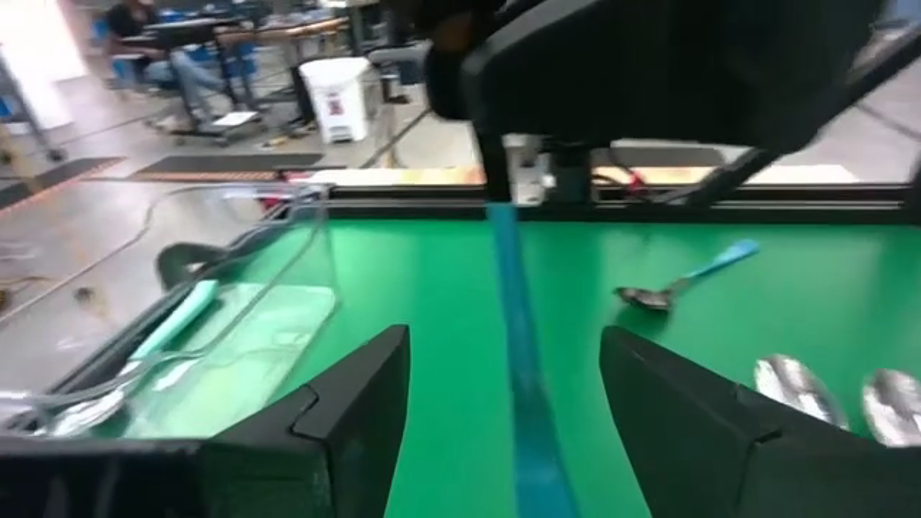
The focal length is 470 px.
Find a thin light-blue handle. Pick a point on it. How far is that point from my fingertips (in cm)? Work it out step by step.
Where the fingertips would meet: at (507, 344), depth ≈ 11.0 cm
Thin light-blue handle: at (203, 294), depth ≈ 44.3 cm
Ahead = object depth − fingertip depth = 44.3 − 11.0 = 33.3 cm
Right of the fingertips ≈ -26.0 cm
Down from the fingertips ≈ 1.1 cm
Distance = √(ahead² + right² + down²) = √(33.3² + (-26.0)² + 1.1²) = 42.3 cm
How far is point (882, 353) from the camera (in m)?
0.33
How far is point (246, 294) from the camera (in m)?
0.46
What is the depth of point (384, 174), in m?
0.71
